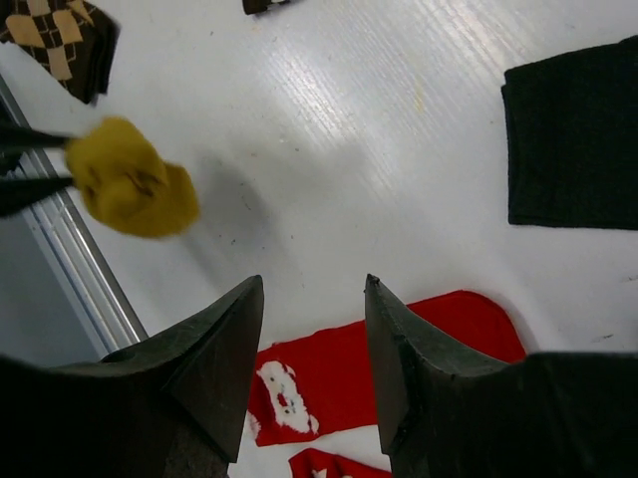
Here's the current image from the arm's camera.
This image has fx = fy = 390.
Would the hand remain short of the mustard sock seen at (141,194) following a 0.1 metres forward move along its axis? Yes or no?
no
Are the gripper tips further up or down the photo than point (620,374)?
up
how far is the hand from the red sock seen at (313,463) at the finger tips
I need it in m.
0.256 metres
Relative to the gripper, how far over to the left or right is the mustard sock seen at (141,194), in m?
0.104 metres left
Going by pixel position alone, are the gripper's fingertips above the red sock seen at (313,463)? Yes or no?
yes
